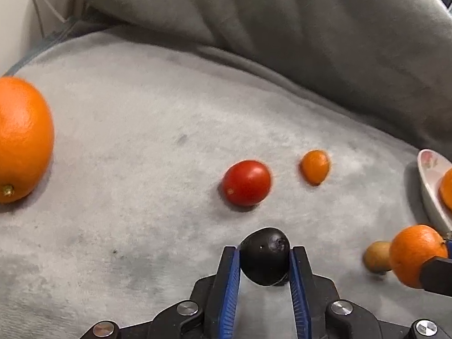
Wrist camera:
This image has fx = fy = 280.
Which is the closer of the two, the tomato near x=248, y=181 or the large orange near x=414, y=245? the large orange
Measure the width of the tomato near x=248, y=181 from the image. ~32 millimeters
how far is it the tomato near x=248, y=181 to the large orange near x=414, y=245 ~105 millimeters
